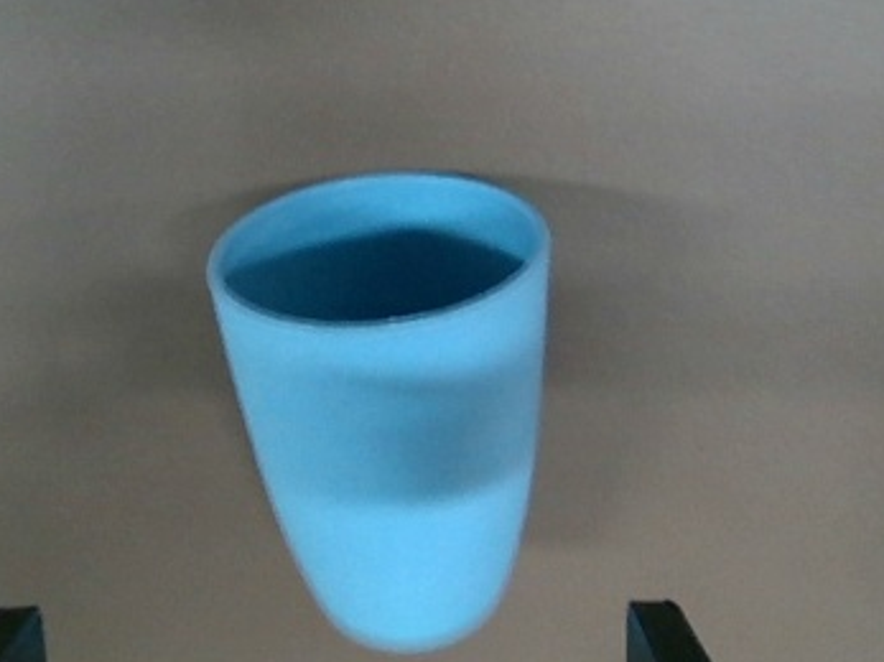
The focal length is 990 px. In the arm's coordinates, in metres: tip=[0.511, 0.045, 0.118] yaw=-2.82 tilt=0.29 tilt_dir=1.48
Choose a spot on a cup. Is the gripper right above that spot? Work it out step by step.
Cup: pixel (393, 416)
Spot straight below the gripper: (379, 450)
Offset right in the picture ≈ 0.004 m
Offset up in the picture ≈ 0.008 m
Picture right, in the arm's axes = (cos(yaw), sin(yaw)) = (cos(-2.82), sin(-2.82)) = (-0.949, -0.316)
Picture up, in the arm's axes = (-sin(yaw), cos(yaw)) = (0.316, -0.949)
Move = offset right × picture right + offset up × picture up = 0.004 × (-0.949, -0.316) + 0.008 × (0.316, -0.949) = (-0.001, -0.009) m
New position = tip + move = (0.511, 0.045) + (-0.001, -0.009) = (0.510, 0.036) m
Length of the move = √((-0.001)² + (-0.009)²) = 0.009 m
Lined up (within 0.02 m)? 0.009 < 0.02, so yes
